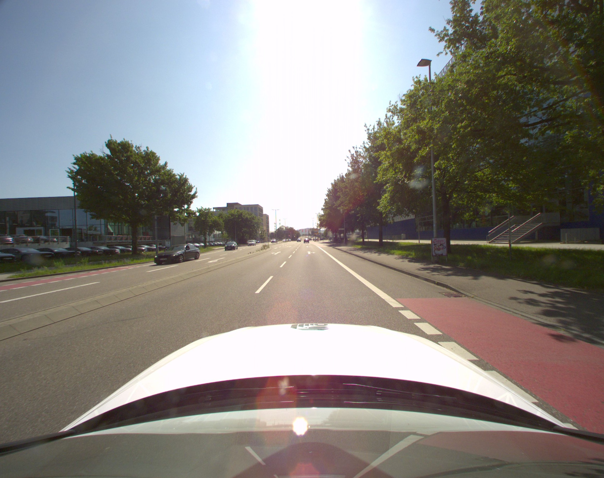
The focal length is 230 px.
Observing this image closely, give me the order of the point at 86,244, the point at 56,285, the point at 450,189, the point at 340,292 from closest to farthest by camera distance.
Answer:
the point at 340,292 → the point at 56,285 → the point at 450,189 → the point at 86,244

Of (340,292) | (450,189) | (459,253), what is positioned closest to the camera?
(340,292)

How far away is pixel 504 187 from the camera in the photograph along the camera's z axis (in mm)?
15875

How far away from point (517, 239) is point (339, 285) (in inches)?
958

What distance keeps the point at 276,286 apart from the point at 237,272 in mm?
3945

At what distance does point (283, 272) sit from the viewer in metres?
10.5

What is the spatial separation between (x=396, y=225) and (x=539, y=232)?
3828 centimetres

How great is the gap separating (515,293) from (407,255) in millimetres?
10192

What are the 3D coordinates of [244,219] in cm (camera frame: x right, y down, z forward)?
(-1856, -527, 6772)

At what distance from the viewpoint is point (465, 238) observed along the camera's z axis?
3510 centimetres

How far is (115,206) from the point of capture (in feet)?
75.5

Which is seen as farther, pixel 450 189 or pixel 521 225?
pixel 521 225

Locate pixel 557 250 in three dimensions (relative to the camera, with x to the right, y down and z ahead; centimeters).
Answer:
(1552, 76, 1396)

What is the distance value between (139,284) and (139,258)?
20.4 metres

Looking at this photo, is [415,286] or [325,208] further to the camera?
[325,208]

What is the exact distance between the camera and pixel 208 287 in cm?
733

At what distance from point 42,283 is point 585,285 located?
1989 centimetres

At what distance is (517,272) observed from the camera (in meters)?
7.42

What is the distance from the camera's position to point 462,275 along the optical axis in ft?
25.6

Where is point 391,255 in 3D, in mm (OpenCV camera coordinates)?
(6265, 1281, 16691)

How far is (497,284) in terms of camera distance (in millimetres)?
6401

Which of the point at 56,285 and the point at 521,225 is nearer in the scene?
the point at 56,285

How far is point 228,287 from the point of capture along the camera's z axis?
731 centimetres
